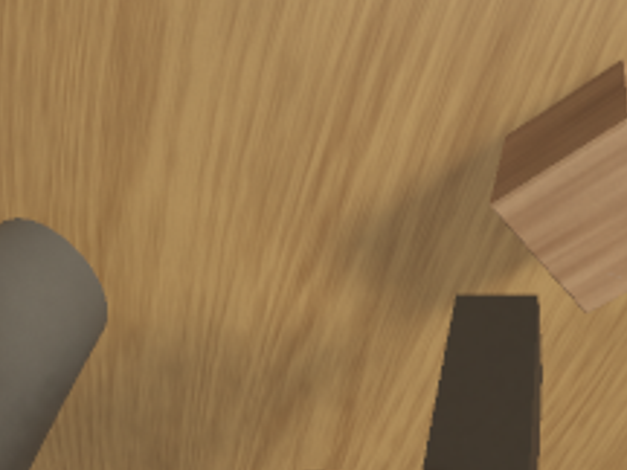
- the block at <605, 190> depth value: 12.9 centimetres
- the point at <152, 303> depth value: 22.9 centimetres
- the point at <541, 216> depth value: 13.6 centimetres
- the point at <451, 15> depth value: 15.2 centimetres
- the point at <489, 18> depth value: 15.0 centimetres
